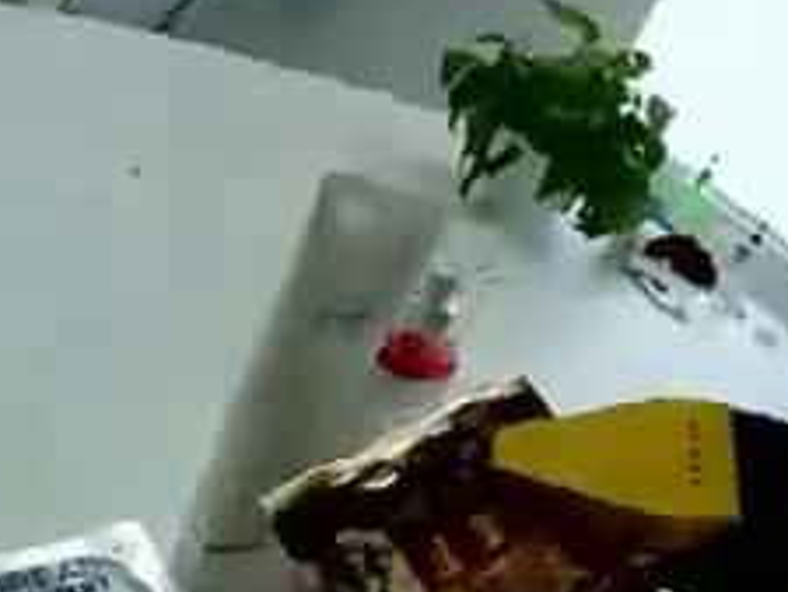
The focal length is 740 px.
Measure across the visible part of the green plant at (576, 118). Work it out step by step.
Physical size: about 35.8 cm
Edge pixels: (442, 74), (664, 148)
Size in pixels = sqrt((664 - 442)^2 + (148 - 74)^2) = 234 px
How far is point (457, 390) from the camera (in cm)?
57.5
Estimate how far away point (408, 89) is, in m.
2.888
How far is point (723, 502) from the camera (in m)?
0.131
